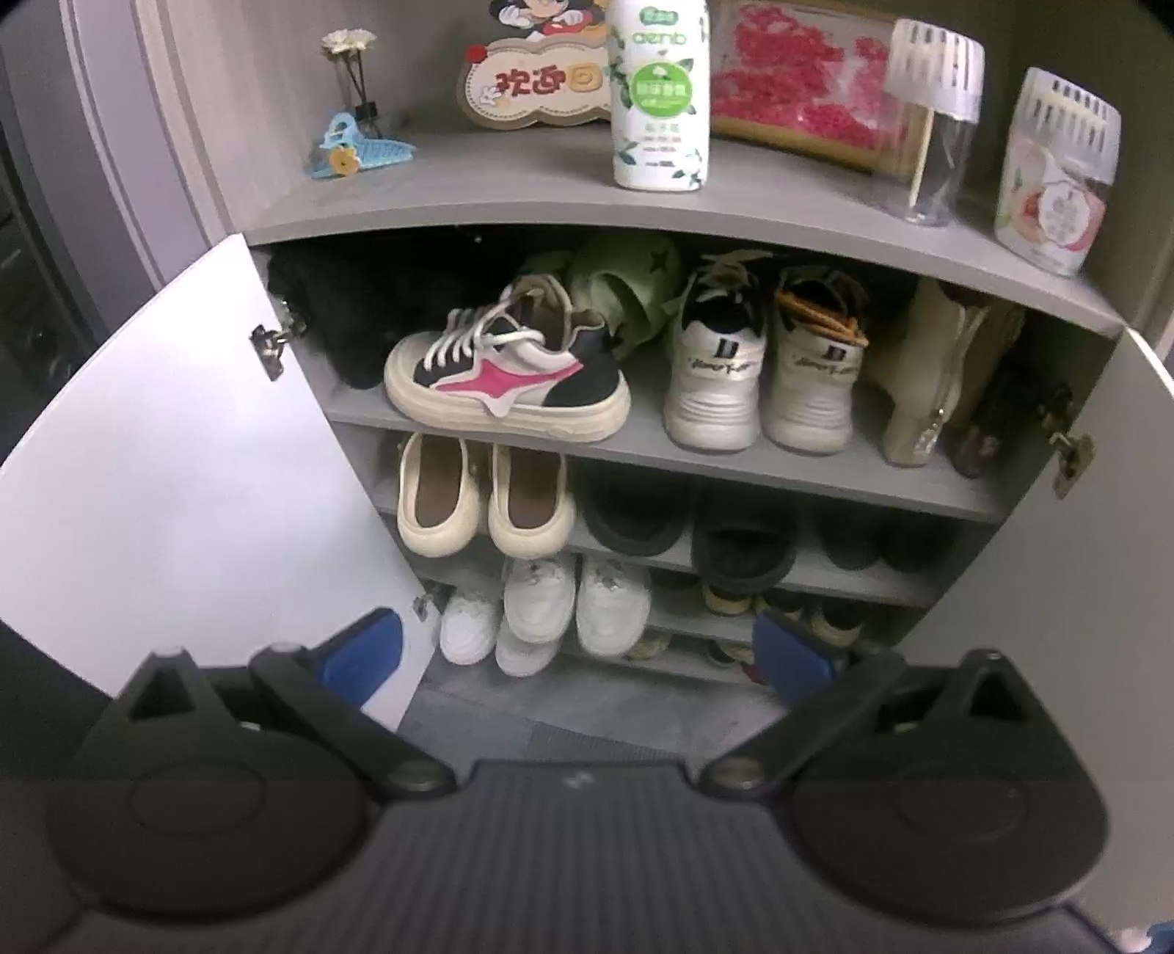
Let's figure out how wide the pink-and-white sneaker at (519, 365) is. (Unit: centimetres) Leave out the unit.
14.2
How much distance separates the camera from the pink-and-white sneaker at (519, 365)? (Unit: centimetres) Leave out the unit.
44.4
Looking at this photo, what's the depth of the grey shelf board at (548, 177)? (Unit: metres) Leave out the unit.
0.346
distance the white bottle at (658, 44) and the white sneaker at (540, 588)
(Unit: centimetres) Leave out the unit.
65.3
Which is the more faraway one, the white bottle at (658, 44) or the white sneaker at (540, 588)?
white sneaker
